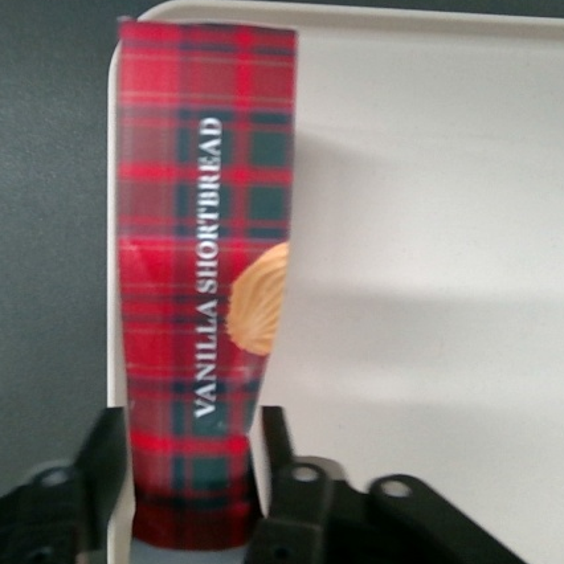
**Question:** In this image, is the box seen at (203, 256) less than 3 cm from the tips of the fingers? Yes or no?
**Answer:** no

